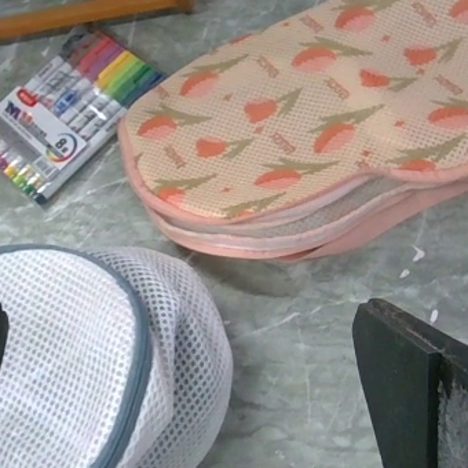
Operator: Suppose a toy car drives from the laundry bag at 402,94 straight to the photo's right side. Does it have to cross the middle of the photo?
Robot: no
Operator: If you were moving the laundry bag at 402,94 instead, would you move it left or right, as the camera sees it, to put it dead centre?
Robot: left
